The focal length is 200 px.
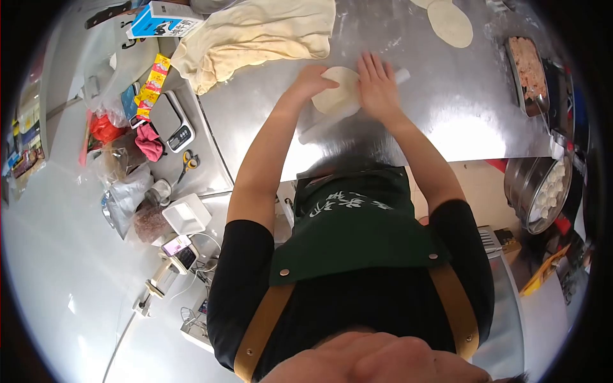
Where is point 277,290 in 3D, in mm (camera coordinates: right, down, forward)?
(-26, 109, 215)

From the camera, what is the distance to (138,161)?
2.027 feet

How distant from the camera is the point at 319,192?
0.49 meters

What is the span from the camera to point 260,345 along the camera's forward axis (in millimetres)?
175

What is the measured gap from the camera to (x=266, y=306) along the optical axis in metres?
0.20

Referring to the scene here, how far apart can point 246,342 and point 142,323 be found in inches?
40.40

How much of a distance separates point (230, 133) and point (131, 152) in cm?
50.4

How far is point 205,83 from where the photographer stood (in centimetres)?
40.4

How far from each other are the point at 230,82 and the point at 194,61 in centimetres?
14.7

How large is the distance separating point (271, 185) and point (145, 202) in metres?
0.73

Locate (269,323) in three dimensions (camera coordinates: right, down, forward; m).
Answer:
(-0.034, 0.143, 0.189)

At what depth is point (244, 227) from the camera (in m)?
0.28

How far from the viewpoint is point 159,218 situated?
70.5 cm

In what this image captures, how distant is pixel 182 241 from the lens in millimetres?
819

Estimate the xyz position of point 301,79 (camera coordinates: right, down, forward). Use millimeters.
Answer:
(3, -229, 327)

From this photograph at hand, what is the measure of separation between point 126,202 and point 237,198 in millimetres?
686

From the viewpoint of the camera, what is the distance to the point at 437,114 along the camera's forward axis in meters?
0.37
